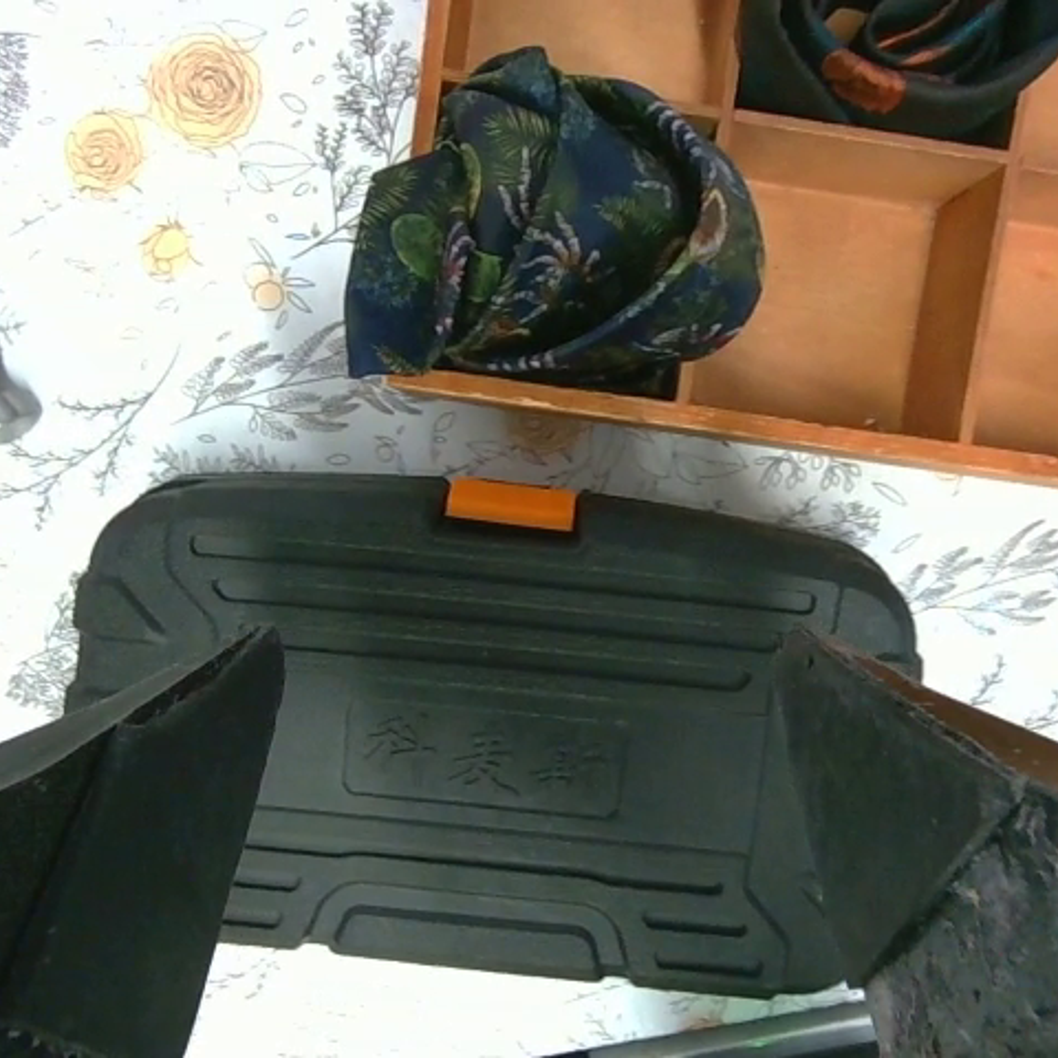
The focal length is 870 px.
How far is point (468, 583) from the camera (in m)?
0.240
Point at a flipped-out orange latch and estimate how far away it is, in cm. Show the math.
Position in the image: (474, 501)
Endpoints: (447, 496), (574, 512)
Size in the image = √((574 - 447)² + (512 - 496)²) = 128 px
Actual size ≈ 3.6 cm
Depth = focal length × actual size / size in the image = 870 × 3.6 / 128 = 24.5 cm
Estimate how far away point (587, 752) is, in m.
0.244
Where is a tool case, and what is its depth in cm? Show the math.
Position in the image: (525, 776)
Endpoints: (461, 966), (513, 486)
Size in the image = √((513 - 461)² + (966 - 486)²) = 483 px
Actual size ≈ 14.2 cm
Depth = focal length × actual size / size in the image = 870 × 14.2 / 483 = 25.6 cm
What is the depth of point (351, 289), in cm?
22.7
